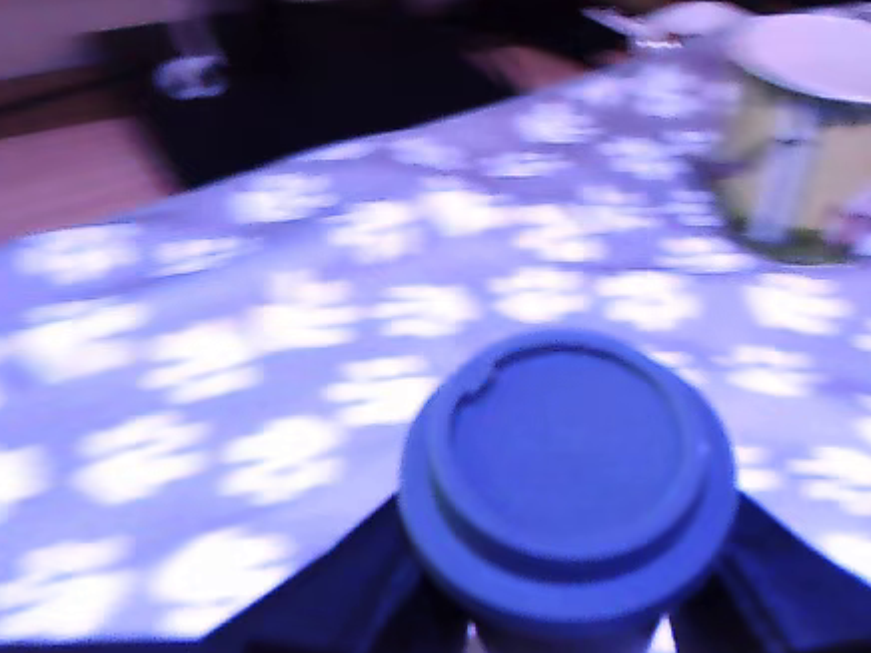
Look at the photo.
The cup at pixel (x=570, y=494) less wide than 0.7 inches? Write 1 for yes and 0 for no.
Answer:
0
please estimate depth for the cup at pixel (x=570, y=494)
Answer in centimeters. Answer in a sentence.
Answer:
Measured from the camera, the cup at pixel (x=570, y=494) is 9.3 centimeters away.
